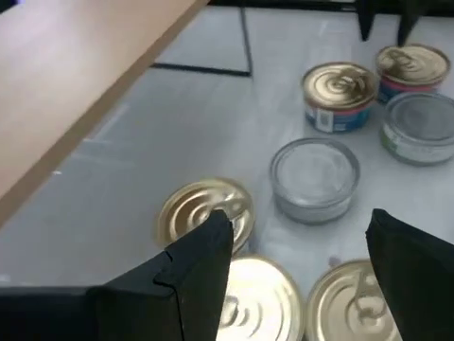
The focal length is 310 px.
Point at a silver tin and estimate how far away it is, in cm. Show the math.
Position in the image: (315, 167)
Edges: (270, 180), (357, 180)
Size in pixels = 357 - 270 = 87 px
Actual size ~ 8.0 cm
Depth = focal length * actual size / size in pixels = 310 * 8.0 / 87 = 28.5 cm
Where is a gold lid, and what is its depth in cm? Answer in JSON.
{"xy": [262, 312], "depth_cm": 20.9}
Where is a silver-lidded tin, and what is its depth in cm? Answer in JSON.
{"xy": [426, 128], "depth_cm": 31.6}
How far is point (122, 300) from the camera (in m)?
0.042
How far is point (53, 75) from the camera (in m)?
0.226
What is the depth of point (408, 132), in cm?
31.6
